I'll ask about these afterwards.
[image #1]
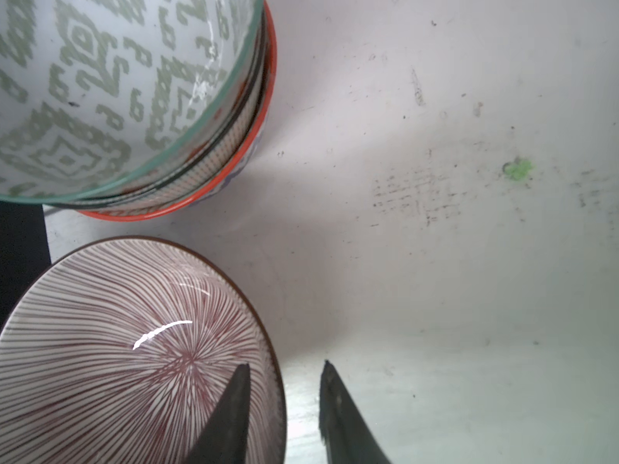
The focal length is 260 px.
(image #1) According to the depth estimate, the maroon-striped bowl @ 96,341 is 113 mm from the camera.
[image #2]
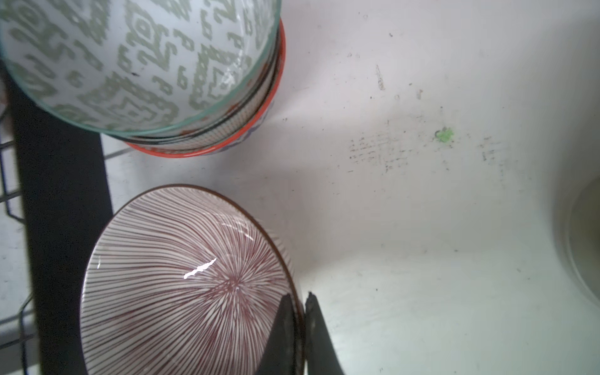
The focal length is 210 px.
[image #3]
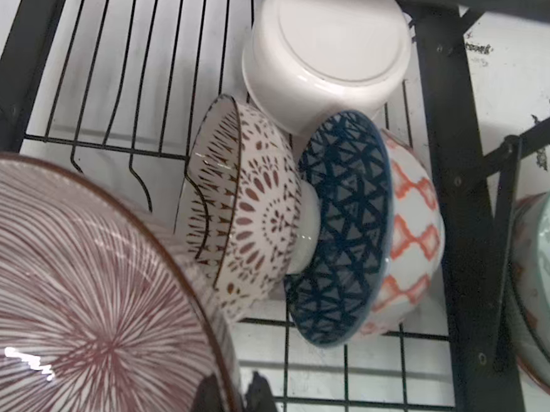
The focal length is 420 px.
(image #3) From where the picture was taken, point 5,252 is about 118 mm away.
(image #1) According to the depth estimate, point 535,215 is 145 mm from the camera.
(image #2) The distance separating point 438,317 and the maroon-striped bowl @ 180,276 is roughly 175 mm.
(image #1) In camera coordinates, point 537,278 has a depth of 143 mm.
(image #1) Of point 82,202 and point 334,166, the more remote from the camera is point 334,166.
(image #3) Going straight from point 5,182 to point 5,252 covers 25 mm.
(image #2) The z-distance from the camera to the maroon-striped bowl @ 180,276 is 128 mm.
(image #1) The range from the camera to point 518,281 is 143 mm.
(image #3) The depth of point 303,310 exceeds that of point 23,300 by 94 mm.
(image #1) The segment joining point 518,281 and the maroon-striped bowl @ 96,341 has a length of 207 mm.
